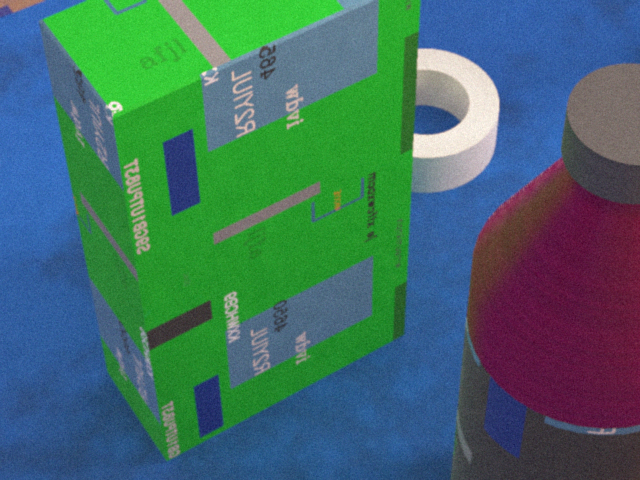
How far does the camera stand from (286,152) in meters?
0.46

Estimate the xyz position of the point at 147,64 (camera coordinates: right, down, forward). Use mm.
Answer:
(-43, -43, 422)

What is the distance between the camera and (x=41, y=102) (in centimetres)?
63.5

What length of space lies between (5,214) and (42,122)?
0.146 feet

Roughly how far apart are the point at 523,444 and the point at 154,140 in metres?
0.12

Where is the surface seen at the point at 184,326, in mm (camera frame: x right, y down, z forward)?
(-39, 25, 491)

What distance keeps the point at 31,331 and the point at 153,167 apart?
0.510 feet

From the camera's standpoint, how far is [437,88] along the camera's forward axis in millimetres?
623

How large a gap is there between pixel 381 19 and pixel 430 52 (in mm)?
181

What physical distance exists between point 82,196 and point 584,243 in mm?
157

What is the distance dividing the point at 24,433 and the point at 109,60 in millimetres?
168

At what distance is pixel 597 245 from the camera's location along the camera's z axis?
1.255ft

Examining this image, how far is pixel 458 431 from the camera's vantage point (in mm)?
466

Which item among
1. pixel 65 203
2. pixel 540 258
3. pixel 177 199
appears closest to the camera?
pixel 540 258

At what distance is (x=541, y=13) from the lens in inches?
26.02

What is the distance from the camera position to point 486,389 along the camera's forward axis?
427 millimetres

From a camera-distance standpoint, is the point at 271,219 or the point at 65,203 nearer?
the point at 271,219

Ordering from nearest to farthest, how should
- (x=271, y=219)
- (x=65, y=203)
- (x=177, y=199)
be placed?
(x=177, y=199) → (x=271, y=219) → (x=65, y=203)

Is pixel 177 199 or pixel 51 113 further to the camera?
pixel 51 113

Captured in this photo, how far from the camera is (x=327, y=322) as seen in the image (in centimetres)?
53.4

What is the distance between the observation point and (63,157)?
61.8cm

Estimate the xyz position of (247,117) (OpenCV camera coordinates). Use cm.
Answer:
(-1.9, -3.2, 44.0)

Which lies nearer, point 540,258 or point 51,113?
point 540,258
